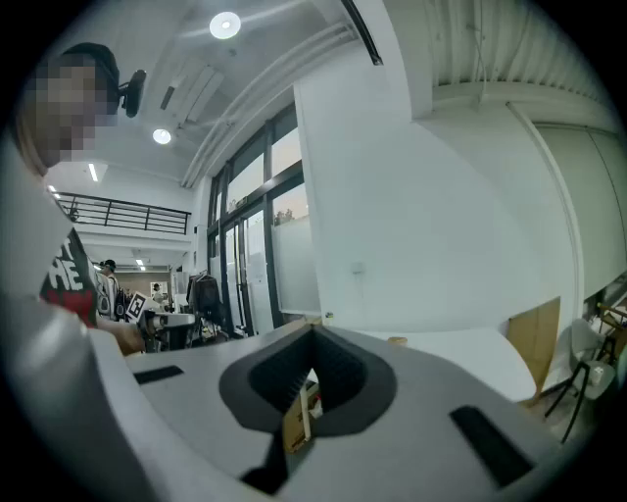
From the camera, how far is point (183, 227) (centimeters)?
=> 397.6
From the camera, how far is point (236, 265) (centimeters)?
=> 250.1
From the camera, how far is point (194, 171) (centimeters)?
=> 372.2
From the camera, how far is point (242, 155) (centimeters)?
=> 317.1
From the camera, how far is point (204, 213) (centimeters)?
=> 363.8
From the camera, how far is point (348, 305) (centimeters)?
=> 114.4
